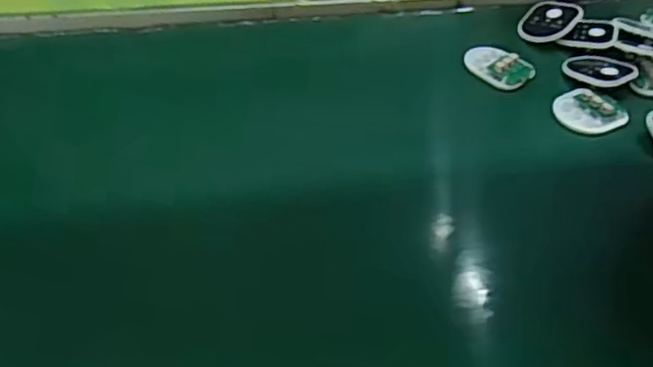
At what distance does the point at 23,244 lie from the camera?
0.56 meters

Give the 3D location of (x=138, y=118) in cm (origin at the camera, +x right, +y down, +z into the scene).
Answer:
(-21.0, -7.2, 69.1)

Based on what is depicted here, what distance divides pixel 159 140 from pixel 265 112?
150mm

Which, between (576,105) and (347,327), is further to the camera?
(347,327)

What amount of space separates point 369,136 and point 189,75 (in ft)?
0.82

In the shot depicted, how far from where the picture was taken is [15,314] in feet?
1.79

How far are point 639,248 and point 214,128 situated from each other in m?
0.50

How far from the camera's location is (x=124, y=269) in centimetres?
65.5

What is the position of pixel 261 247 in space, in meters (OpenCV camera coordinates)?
(-0.080, 0.079, 0.766)

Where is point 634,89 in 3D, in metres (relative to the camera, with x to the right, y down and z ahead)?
(0.264, -0.080, 0.528)

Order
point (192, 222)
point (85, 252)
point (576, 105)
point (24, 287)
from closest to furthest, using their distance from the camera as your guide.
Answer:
1. point (576, 105)
2. point (24, 287)
3. point (85, 252)
4. point (192, 222)

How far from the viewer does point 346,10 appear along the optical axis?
1.924ft

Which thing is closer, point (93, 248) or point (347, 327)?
point (93, 248)

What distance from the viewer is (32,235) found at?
0.57m

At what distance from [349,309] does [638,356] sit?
42.0 cm

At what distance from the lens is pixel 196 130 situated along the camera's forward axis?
0.74m

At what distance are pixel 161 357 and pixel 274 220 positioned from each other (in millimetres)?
215

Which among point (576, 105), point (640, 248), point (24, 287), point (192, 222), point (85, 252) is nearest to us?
point (640, 248)

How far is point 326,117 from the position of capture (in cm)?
82.8

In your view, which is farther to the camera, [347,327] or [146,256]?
[347,327]

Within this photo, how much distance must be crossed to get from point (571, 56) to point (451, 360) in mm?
396

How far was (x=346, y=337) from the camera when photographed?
2.520ft

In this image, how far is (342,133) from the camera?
0.83 m
